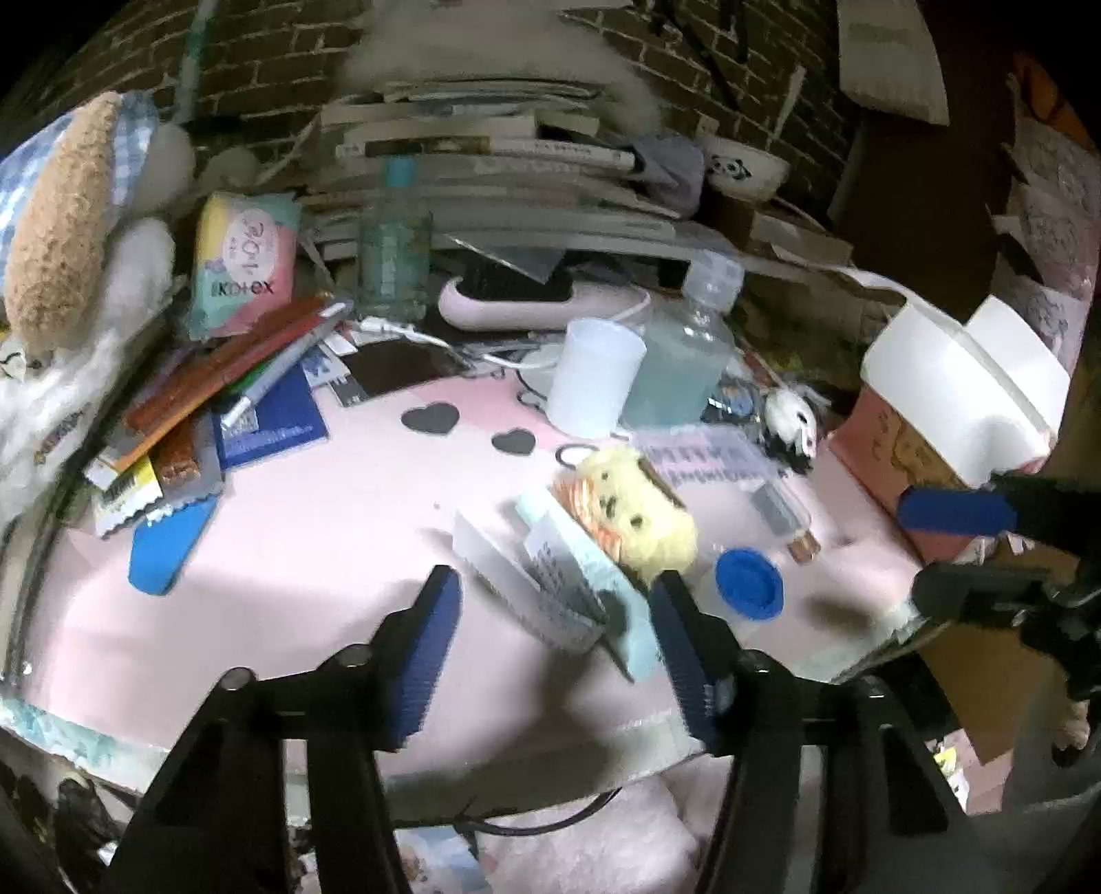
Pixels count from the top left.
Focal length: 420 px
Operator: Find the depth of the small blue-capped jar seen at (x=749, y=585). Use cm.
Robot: 12.7
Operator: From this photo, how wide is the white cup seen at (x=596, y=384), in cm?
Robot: 3.6
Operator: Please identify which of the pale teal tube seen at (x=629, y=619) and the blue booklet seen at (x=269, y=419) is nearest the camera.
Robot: pale teal tube
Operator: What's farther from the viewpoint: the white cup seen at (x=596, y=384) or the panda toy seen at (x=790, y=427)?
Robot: panda toy
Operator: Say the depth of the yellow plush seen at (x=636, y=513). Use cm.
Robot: 14.9
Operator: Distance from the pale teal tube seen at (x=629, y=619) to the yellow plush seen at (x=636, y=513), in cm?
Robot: 3.8
